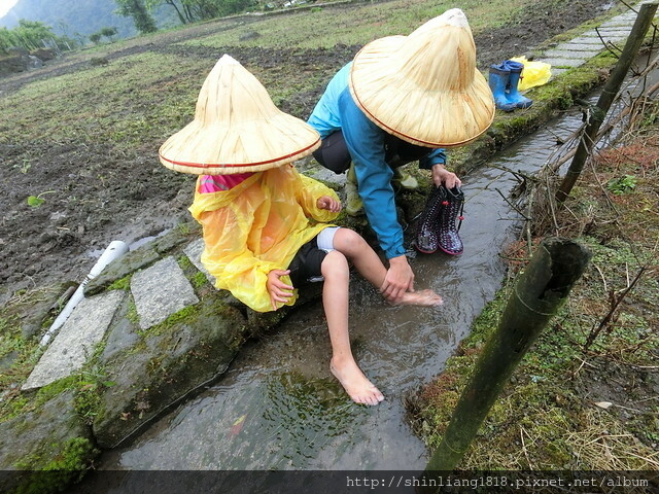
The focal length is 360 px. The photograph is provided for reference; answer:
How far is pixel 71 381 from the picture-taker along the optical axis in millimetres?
2092

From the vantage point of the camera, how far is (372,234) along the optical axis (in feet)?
9.68

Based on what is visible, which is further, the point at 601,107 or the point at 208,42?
the point at 208,42

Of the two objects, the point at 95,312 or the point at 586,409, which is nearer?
the point at 586,409

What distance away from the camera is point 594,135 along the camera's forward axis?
2.26 m

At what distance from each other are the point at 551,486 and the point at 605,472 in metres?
0.21

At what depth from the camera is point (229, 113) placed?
1.70m

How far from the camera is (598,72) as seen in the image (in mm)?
4844

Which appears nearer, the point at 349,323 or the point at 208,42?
the point at 349,323

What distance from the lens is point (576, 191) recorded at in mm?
3002

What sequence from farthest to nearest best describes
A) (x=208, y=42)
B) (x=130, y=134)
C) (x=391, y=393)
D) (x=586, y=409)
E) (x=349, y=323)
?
(x=208, y=42), (x=130, y=134), (x=349, y=323), (x=391, y=393), (x=586, y=409)

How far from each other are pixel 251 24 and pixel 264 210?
89.4ft

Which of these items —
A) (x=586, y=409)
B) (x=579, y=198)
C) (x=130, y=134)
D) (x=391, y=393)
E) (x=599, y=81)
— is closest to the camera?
(x=586, y=409)

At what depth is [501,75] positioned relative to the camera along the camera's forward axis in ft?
13.8

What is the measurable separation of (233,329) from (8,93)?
1997 centimetres

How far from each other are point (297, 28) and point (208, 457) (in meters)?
19.8

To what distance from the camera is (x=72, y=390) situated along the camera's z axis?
2.01 meters

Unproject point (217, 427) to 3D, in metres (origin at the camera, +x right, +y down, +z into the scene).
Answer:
(-0.63, 1.02, 2.03)

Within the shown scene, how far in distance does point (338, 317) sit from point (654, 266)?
1.96 meters

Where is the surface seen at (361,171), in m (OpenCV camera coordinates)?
(0.20, -0.47, 2.22)

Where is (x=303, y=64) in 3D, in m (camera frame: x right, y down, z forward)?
(-0.72, -4.99, 9.79)

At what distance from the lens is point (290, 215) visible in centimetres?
224

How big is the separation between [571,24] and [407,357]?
10026 millimetres
